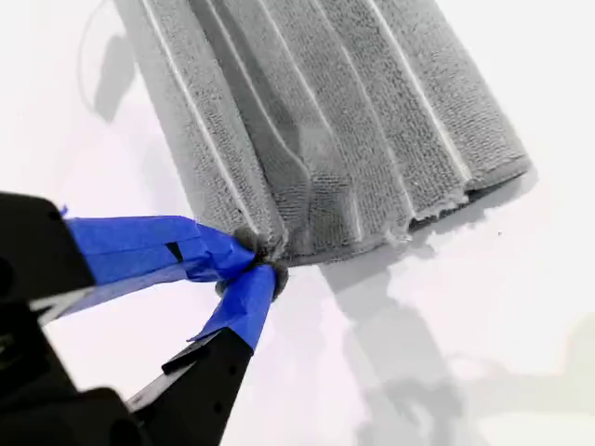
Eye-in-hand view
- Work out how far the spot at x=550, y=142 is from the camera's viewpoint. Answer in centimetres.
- Estimated at 16.2 cm.
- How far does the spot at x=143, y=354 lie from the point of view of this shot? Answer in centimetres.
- Roughly 30.5 cm.
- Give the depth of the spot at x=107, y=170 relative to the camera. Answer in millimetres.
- Close to 356 mm.
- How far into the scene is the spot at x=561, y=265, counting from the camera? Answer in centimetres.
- Around 16.3 cm.
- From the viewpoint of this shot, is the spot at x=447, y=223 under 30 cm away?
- Yes.
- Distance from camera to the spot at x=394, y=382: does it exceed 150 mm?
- Yes.
